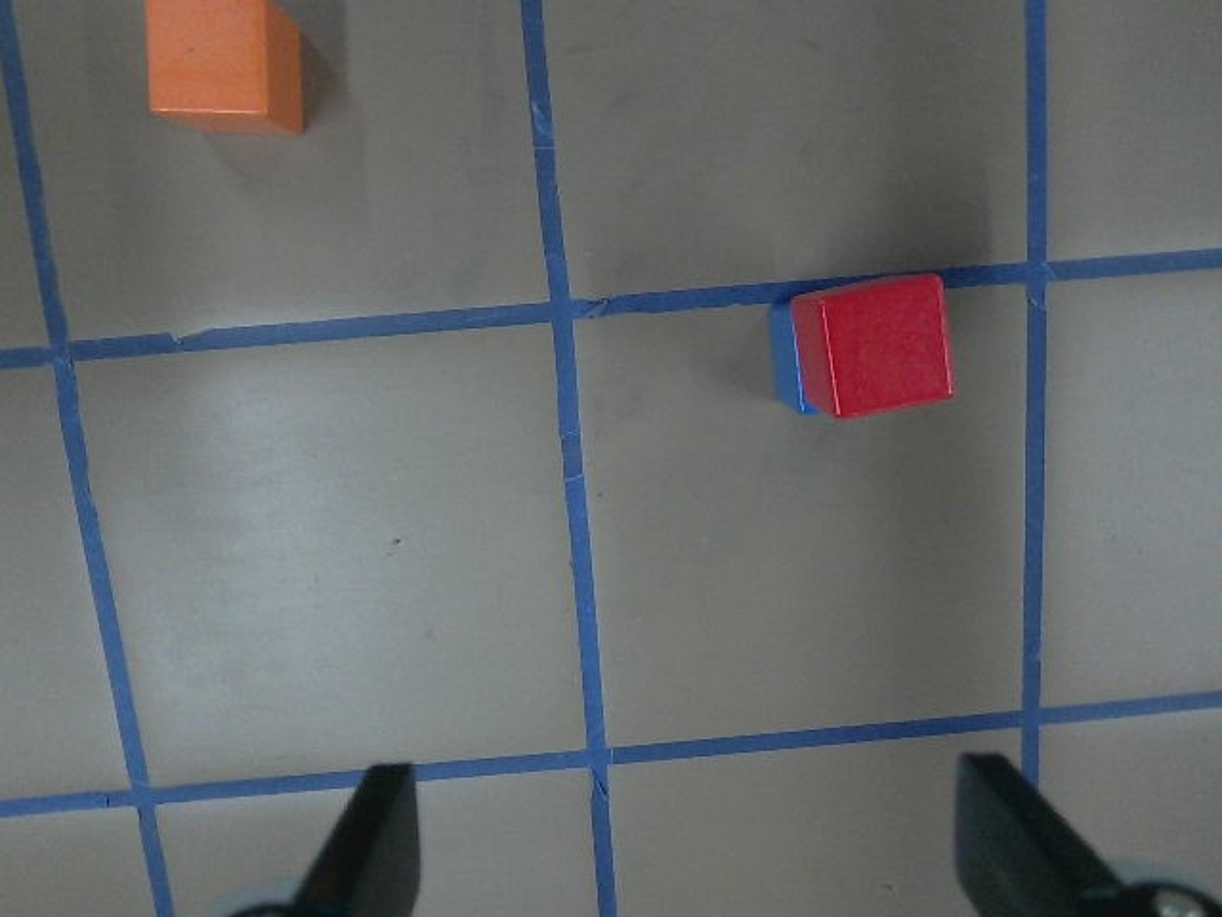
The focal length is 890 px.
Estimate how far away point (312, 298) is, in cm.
43.3
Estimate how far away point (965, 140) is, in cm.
42.9
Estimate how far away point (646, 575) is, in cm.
46.5
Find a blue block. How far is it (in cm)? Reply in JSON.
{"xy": [787, 371], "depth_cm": 41.5}
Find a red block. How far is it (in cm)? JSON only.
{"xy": [871, 339], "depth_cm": 35.3}
